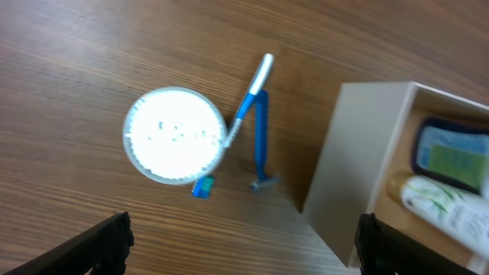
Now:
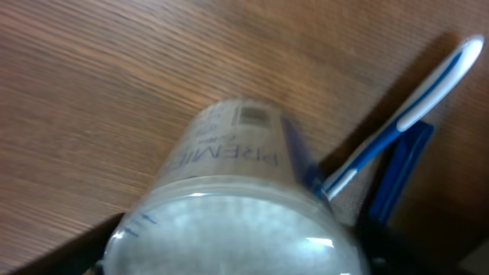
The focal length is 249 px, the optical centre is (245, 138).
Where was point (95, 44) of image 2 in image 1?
[96, 68]
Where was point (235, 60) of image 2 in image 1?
[170, 70]
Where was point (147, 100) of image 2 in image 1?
[124, 95]
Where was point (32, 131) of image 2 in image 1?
[49, 123]
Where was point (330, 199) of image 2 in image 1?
[232, 141]
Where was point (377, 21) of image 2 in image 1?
[230, 49]
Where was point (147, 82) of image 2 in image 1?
[124, 85]
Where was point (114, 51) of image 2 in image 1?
[107, 71]
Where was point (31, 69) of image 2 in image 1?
[55, 84]
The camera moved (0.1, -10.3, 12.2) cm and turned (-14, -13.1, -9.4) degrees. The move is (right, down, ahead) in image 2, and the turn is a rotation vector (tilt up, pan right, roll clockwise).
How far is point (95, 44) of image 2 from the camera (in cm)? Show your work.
Match in image 1: (96, 68)
Lens distortion: small
Without the rotation = (96, 68) rotated by (14, 13.1, 9.4) degrees = (171, -13)
Parallax in x = 171 - 95 = 76 px
Pixels from centre = 171 - 245 = -74 px
Depth = (focal length * move right - pixels from centre * move ahead) / parallax = (249 * 0.1 - (-74) * 12.2) / 76 = (24.9 - (-902.8)) / 76 = 927.7 / 76 = 12.2 cm
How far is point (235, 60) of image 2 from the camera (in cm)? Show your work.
Match in image 1: (170, 70)
Lens distortion: small
Without the rotation = (170, 70) rotated by (14, 13.1, 9.4) degrees = (242, -5)
Parallax in y = -5 - 60 = -65 px
Pixels from centre = -5 - 138 = -143 px
Depth = (focal length * move down - pixels from centre * move ahead) / parallax = (249 * (-10.3) - (-143) * 12.2) / (-65) = (-2564.7 - (-1744.6)) / (-65) = -820.1 / (-65) = 12.6 cm
